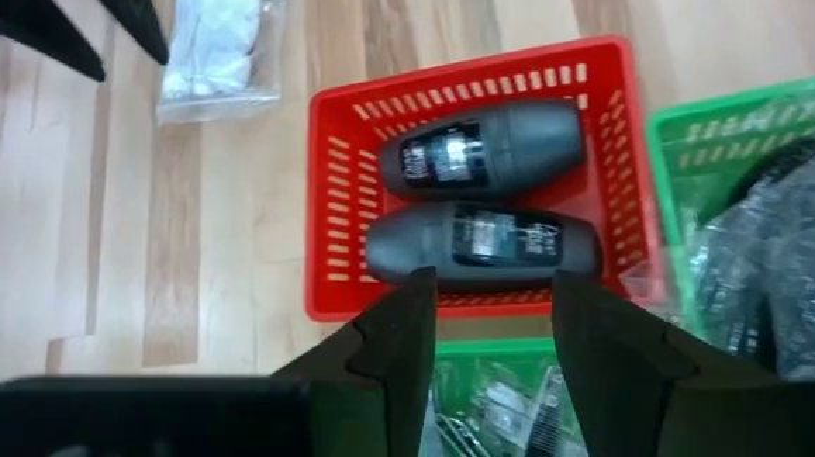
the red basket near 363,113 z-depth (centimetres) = 24
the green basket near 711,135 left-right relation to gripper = right
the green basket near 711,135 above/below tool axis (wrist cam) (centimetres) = up 2
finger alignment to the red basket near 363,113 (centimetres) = left 6 / up 2
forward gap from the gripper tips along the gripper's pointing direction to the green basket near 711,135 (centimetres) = 9
